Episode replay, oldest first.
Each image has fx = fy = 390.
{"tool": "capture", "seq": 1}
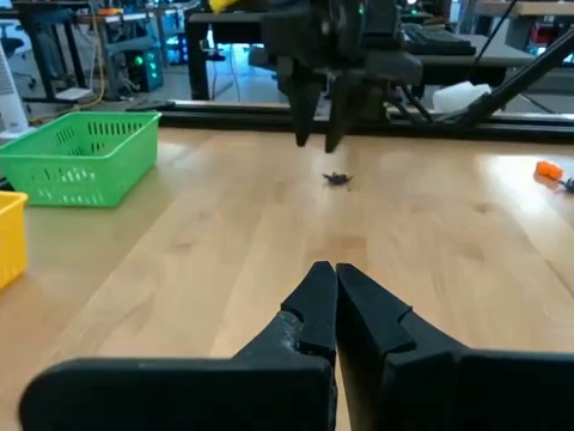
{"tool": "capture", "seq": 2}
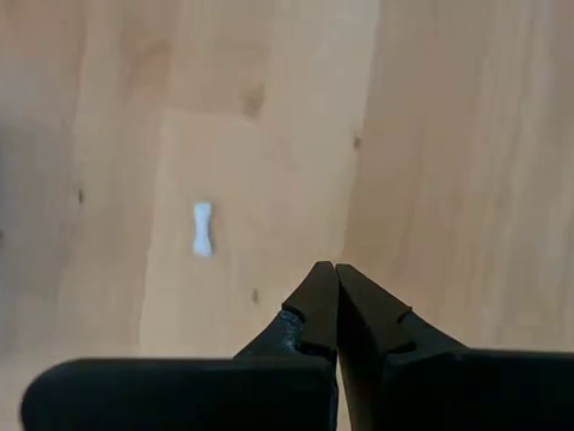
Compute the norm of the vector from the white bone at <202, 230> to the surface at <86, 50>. 10.5 cm.
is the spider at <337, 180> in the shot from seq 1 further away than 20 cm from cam Yep.
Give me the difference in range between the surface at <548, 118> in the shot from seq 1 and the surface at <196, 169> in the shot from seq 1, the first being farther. 12.9 cm.
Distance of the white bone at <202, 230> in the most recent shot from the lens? 18.5 cm.
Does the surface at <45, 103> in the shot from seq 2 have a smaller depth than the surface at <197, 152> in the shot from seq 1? Yep.
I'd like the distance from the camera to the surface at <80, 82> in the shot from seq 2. 19.2 cm.
